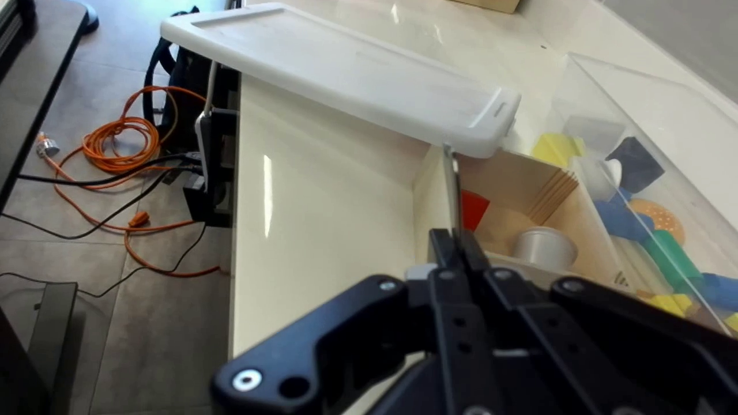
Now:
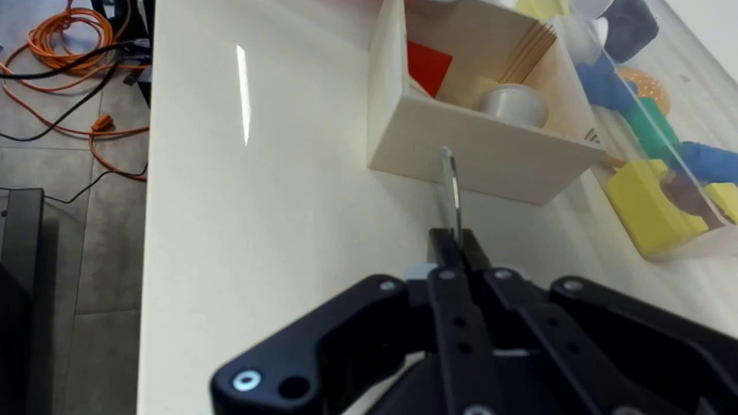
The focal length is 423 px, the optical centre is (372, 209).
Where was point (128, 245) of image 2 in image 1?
[149, 341]
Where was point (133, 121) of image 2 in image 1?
[167, 218]
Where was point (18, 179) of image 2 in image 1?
[53, 272]
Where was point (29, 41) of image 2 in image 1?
[83, 145]
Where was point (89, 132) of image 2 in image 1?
[125, 228]
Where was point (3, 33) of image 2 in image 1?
[61, 137]
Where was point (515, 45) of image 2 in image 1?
[541, 187]
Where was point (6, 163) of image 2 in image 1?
[45, 257]
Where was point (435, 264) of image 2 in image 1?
on the gripper
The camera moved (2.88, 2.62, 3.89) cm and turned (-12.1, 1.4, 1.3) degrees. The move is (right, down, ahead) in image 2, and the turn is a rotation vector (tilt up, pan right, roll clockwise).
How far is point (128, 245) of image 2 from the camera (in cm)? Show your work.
Match in image 1: (149, 341)
Lens distortion: small
Corrected for the turn = (149, 341) rotated by (12.1, -1.4, -1.3) degrees = (148, 254)
Parallax in x = 148 − 128 = 20 px
Pixels from centre = 148 − 372 = -224 px
Depth = (focal length × move right − pixels from centre × move ahead) / parallax = (423 × 2.88 − (-224) × 3.89) / 20 = (1218.24 − (-871.36)) / 20 = 2089.6 / 20 = 104.5 cm
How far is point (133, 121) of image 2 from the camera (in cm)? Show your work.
Match in image 1: (167, 218)
Lens distortion: small
Corrected for the turn = (167, 218) rotated by (12.1, -1.4, -1.3) degrees = (150, 132)
Parallax in x = 150 − 133 = 17 px
Pixels from centre = 150 − 372 = -222 px
Depth = (focal length × move right − pixels from centre × move ahead) / parallax = (423 × 2.88 − (-222) × 3.89) / 17 = (1218.24 − (-863.58)) / 17 = 2081.82 / 17 = 122.5 cm
